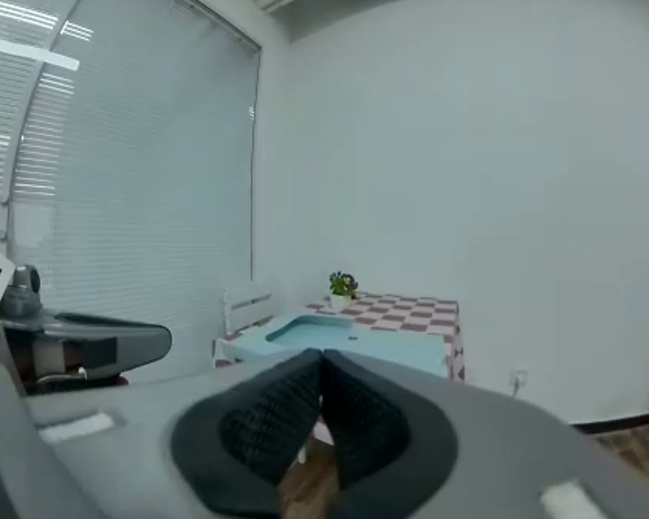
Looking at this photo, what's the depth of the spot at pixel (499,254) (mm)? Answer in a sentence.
The spot at pixel (499,254) lies at roughly 907 millimetres from the camera.
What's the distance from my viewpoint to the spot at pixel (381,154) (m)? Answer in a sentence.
The depth of the spot at pixel (381,154) is 1.139 metres.
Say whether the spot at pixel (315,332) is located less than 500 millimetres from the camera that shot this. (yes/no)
no
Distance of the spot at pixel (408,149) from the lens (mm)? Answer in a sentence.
Seen from the camera, the spot at pixel (408,149) lies at a depth of 1068 millimetres.
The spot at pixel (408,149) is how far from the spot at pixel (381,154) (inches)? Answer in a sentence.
Going straight from the spot at pixel (381,154) to the spot at pixel (408,149) covers 5.5 inches.
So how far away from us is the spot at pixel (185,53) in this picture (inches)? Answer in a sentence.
Relative to the camera, the spot at pixel (185,53) sits at a depth of 31.0 inches.
